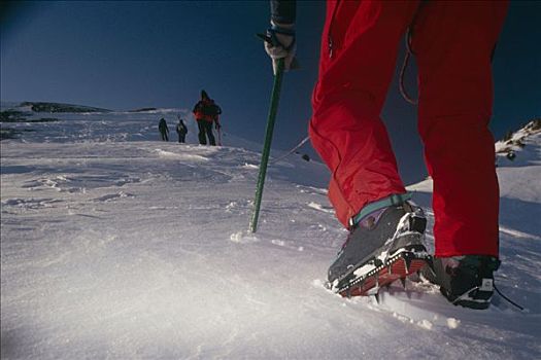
**Question:** Would a 5 centimetres slot accommodate the glove widthwise? (yes/no)
**Answer:** No.

**Question:** Judging from the image, how far is the ice axe @ (266, 143) from the glove @ (281, 45)? Don't use digits.
**Answer:** Thirty-six centimetres.

**Question:** distance camera the glove
Don't use digits.
**Answer:** One hundred sixty-four centimetres.

